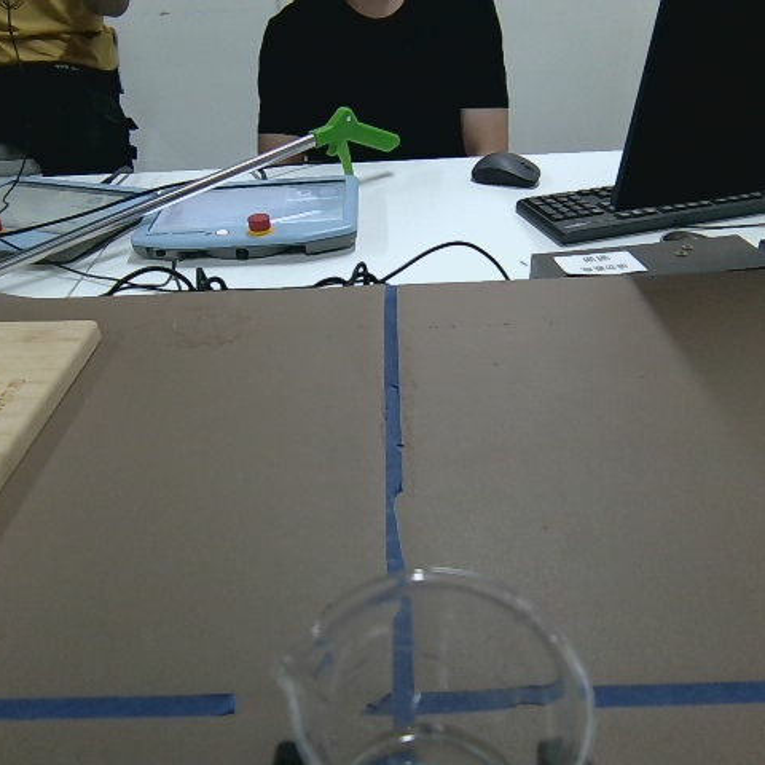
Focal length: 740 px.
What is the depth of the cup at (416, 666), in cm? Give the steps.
Physical size ≈ 13.3 cm
Endpoints: (278, 666), (580, 666)
Size in pixels = 580 − 278 = 302 px
Depth = focal length × physical size / size in pixels = 740 × 13.3 / 302 = 32.6 cm
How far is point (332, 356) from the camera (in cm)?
55.5
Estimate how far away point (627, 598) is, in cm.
35.6
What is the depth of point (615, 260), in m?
0.748
